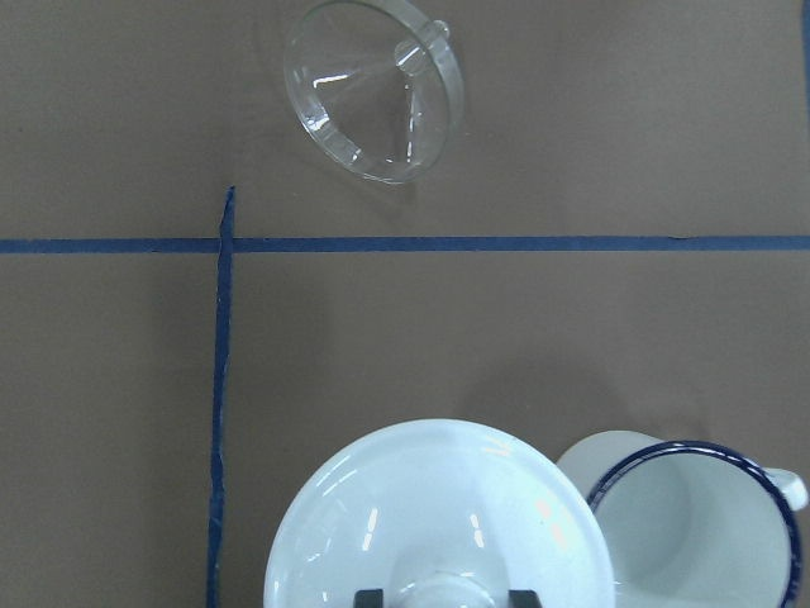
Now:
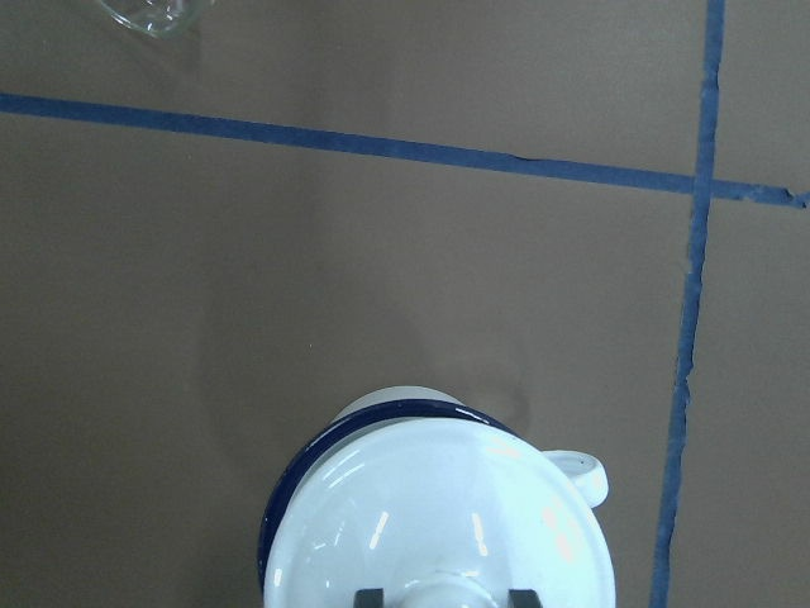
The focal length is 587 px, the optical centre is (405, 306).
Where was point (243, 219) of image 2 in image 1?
[463, 312]
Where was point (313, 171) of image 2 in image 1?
[513, 269]
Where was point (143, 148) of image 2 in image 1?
[380, 267]
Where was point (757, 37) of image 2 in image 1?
out of view
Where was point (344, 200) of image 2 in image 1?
[540, 288]
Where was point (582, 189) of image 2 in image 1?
[729, 257]
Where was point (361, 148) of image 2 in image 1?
[548, 246]
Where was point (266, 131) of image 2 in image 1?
[473, 242]
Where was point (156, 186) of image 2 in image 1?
[393, 295]
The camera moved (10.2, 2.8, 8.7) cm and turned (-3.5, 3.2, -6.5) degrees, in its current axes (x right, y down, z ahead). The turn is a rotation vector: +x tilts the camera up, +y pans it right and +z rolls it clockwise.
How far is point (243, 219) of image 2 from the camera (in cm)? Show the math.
Same point in image 1: (463, 312)
Lens distortion: small
With the camera's turn undone = (463, 312) rotated by (3.5, -3.2, 6.5) degrees = (431, 281)
Disparity in x = 431 − 243 = 188 px
Pixels from centre = 431 − 405 = 26 px
Depth = (focal length × move right − pixels from centre × move ahead) ÷ disparity = (587 × 10.2 − 26 × 8.7) ÷ 188 = (5987.4 − 226.2) ÷ 188 = 5761.2 ÷ 188 = 30.6 cm
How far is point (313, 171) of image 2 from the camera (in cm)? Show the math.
Same point in image 1: (513, 269)
Lens distortion: small
With the camera's turn undone = (513, 269) rotated by (3.5, -3.2, 6.5) degrees = (485, 244)
Disparity in x = 485 − 313 = 172 px
Pixels from centre = 485 − 405 = 80 px
Depth = (focal length × move right − pixels from centre × move ahead) ÷ disparity = (587 × 10.2 − 80 × 8.7) ÷ 172 = (5987.4 − 696) ÷ 172 = 5291.4 ÷ 172 = 30.8 cm
